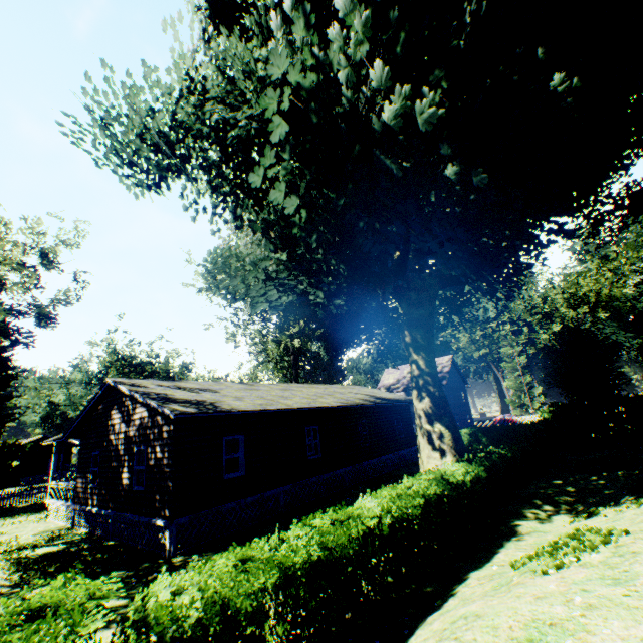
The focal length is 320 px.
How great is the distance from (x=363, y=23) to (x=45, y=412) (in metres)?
83.0

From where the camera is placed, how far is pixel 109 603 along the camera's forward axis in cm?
794

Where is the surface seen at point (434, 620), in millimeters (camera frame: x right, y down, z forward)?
(1783, 4714, 5070)

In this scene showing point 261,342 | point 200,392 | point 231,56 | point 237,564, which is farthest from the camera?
point 261,342

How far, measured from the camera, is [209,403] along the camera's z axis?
1294 centimetres

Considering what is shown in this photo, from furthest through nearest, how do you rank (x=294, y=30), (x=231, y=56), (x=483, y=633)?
(x=231, y=56) > (x=294, y=30) > (x=483, y=633)

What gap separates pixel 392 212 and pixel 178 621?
897 cm

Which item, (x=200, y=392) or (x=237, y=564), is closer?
(x=237, y=564)

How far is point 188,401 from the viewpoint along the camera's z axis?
41.7 ft

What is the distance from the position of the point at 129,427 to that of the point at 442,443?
13649mm

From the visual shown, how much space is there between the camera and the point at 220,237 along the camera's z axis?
20703 mm

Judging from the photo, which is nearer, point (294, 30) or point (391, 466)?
point (294, 30)

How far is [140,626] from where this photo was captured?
3.72 metres

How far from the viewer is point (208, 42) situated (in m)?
9.23

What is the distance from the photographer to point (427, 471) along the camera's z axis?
10.1 meters

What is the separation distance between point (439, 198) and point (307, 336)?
2855cm

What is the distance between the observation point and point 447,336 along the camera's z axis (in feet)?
262

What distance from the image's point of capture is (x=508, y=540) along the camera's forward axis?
869 cm

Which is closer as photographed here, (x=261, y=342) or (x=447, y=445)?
(x=447, y=445)

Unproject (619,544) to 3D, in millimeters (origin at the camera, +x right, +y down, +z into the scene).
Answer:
(4155, 3104, 4484)

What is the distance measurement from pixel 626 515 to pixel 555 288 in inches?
1633

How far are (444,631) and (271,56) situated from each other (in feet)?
32.0

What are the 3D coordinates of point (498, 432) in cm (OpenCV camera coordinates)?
(1453, 910, 2634)
